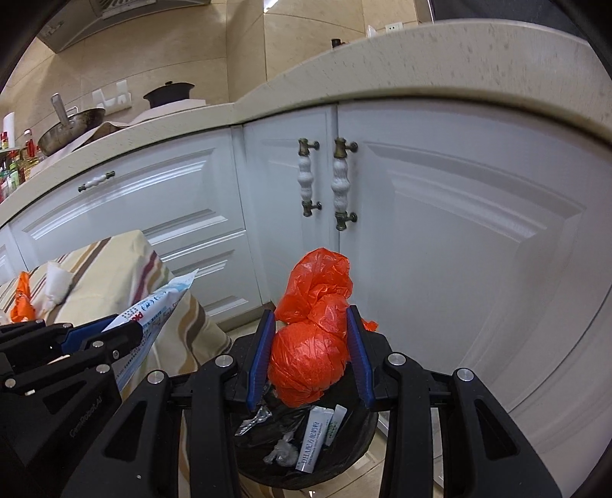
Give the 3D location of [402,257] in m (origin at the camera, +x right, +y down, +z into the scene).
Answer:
(0.107, 0.000, 0.258)

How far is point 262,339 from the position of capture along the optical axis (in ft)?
0.305

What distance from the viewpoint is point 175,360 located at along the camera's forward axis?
281 millimetres

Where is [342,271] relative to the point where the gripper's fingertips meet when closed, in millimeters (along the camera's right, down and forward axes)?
(19, -28, 15)

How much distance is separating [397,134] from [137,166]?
58.8 centimetres

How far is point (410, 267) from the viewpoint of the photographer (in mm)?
250

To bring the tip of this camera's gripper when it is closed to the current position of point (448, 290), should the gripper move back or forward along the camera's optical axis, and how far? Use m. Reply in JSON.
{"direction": "forward", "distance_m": 0.081}

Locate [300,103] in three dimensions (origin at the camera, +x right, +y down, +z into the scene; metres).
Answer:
(-0.013, -0.216, 0.279)

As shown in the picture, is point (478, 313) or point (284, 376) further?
point (478, 313)

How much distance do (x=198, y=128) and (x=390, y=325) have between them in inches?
23.82

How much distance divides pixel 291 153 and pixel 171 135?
338 mm

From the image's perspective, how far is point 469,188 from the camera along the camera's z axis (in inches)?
6.24

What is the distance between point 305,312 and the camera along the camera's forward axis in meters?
0.124

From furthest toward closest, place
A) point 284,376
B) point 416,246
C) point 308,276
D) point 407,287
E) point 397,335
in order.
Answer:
point 397,335
point 407,287
point 416,246
point 308,276
point 284,376

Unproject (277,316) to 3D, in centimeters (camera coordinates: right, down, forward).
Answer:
(-1.8, 3.3, 12.9)

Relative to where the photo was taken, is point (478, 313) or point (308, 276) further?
point (478, 313)

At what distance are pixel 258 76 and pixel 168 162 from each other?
43.0 cm

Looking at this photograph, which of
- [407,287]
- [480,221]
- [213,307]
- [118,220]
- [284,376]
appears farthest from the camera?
[213,307]

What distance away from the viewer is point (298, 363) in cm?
9.5

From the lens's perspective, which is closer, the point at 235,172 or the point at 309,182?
the point at 309,182

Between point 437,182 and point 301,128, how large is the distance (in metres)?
0.236

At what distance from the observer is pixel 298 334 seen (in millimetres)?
106

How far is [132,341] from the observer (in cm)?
10.9

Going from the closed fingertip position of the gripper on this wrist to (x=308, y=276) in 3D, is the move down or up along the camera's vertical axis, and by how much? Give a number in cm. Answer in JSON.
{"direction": "up", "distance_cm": 2.6}

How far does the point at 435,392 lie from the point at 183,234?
2.255ft

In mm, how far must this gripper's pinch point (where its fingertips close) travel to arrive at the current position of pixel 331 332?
23

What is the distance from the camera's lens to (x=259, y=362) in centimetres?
8.1
